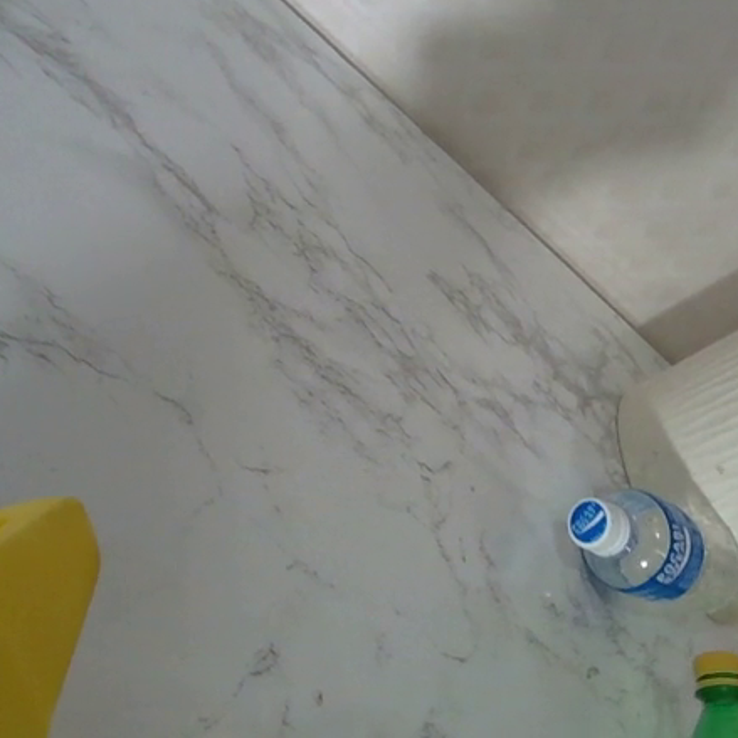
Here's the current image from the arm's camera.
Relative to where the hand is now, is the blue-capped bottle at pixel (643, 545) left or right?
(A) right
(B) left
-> A
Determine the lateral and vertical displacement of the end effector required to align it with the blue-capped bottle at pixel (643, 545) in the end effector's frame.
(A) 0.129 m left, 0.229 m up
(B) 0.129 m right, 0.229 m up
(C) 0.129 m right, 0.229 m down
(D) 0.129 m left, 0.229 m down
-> C
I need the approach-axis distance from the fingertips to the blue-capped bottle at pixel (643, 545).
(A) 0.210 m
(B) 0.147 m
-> A
